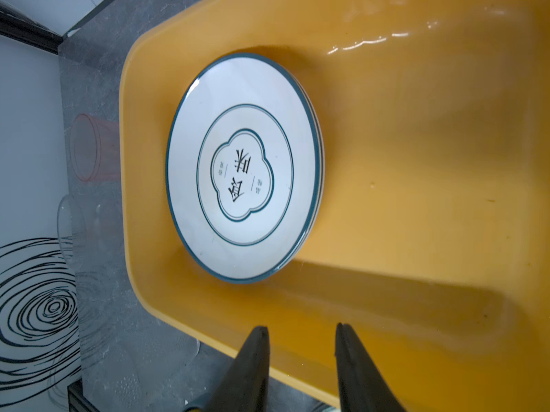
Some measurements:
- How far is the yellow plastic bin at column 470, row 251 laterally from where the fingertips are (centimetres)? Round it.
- Right 12 cm.
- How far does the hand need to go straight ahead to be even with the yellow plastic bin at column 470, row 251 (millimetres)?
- 65 mm.
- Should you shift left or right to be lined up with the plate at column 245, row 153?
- Left.
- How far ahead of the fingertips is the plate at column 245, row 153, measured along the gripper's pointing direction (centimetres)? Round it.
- 16 cm.
